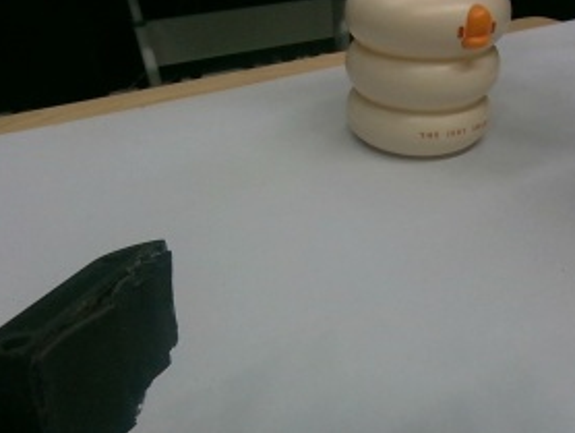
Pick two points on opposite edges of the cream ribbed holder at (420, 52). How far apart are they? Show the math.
Physical size ≈ 9.3 cm
Edges: (350, 76), (497, 76)
Apparent size = 497 - 350 = 147 px
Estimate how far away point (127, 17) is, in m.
1.447
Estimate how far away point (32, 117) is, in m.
0.402
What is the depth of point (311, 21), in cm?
173.5
